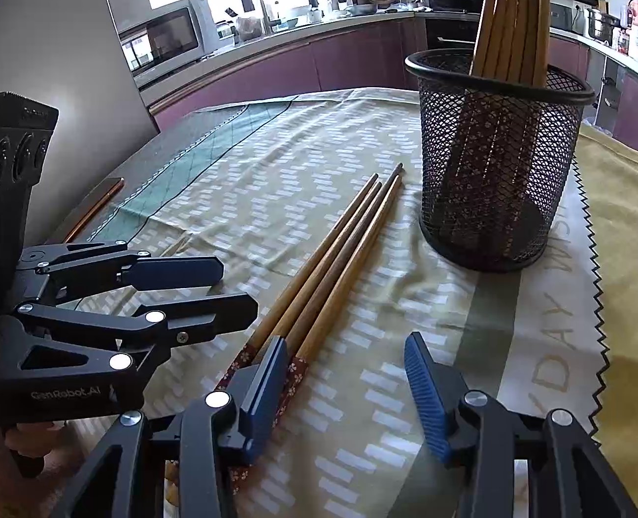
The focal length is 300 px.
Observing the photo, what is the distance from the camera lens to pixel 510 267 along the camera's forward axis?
0.440 feet

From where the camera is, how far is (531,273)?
0.13 m

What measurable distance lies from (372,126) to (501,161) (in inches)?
8.06

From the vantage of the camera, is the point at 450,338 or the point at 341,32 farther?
the point at 341,32

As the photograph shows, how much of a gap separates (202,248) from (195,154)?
195mm

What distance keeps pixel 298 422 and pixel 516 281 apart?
125mm

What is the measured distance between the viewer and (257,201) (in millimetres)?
229

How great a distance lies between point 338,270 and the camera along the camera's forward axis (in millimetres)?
159

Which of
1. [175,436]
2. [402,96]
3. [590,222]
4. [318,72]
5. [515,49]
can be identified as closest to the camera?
[175,436]

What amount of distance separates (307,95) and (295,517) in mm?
445

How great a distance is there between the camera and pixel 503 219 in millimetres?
119

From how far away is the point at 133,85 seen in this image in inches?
18.74

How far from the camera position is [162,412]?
0.412 feet

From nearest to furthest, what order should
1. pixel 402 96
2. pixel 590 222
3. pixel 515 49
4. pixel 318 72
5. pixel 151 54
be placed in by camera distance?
pixel 515 49 → pixel 590 222 → pixel 402 96 → pixel 151 54 → pixel 318 72

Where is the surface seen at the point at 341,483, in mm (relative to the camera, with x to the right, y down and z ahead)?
(7, 84, 91)

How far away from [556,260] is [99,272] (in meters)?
0.26

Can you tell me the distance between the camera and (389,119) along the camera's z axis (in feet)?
0.94

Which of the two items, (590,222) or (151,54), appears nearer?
(590,222)

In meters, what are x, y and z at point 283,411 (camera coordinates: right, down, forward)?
(-0.016, 0.064, 0.117)

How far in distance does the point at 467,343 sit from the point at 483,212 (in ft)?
0.20

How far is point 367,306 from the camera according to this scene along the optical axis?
0.14 meters

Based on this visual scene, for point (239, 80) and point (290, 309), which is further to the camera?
point (239, 80)

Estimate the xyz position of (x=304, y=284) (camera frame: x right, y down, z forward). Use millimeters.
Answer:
(-8, 13, 159)
